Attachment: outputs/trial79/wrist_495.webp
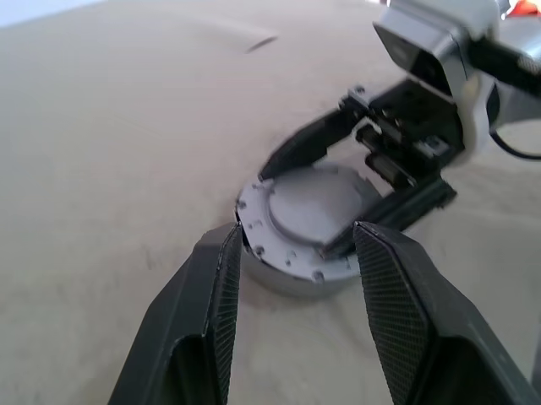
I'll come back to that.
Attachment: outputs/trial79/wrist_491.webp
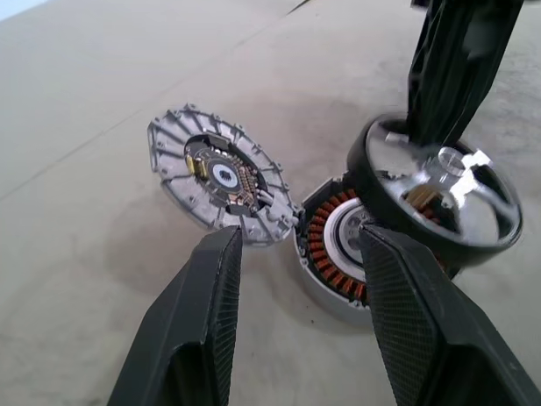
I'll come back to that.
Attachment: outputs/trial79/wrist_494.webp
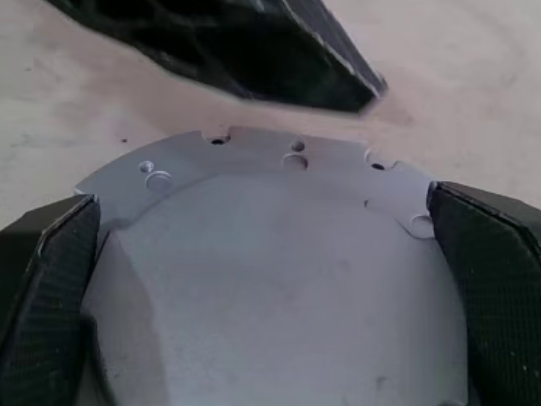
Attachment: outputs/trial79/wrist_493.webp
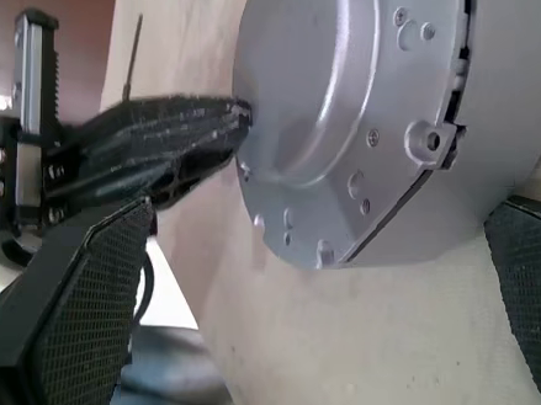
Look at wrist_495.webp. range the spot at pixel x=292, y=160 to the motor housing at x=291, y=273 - 7.8 cm
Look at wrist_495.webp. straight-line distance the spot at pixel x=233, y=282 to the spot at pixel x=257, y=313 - 11.9 cm
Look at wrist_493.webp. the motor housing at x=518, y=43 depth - 7.7 cm
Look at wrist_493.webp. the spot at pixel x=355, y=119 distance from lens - 9.5 cm
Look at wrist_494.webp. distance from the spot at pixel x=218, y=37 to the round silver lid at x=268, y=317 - 4.3 cm
